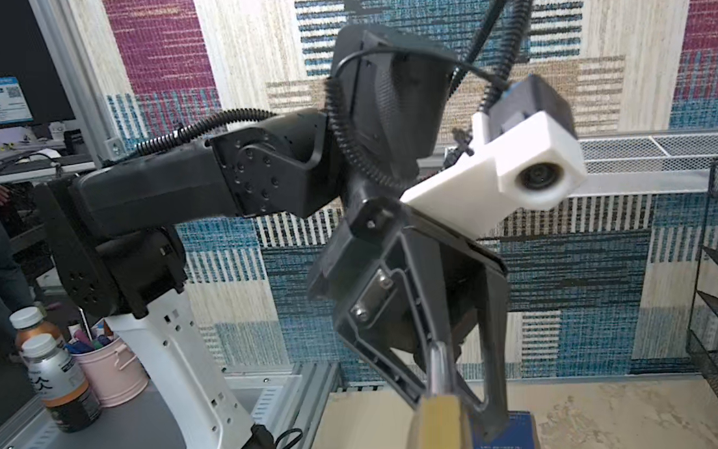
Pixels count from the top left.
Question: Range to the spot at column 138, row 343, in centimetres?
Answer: About 46.4 centimetres

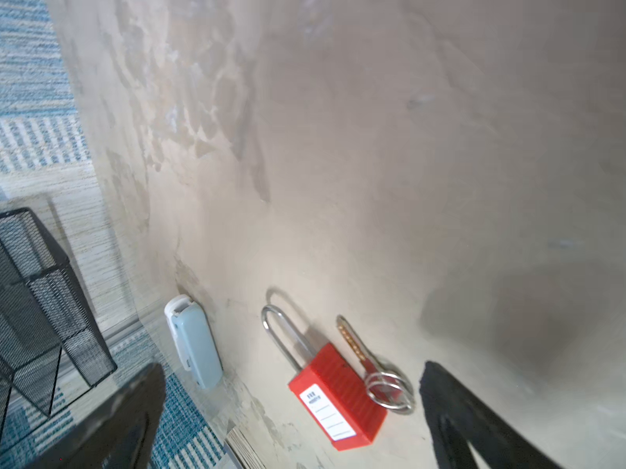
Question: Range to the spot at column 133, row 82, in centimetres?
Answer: About 19.0 centimetres

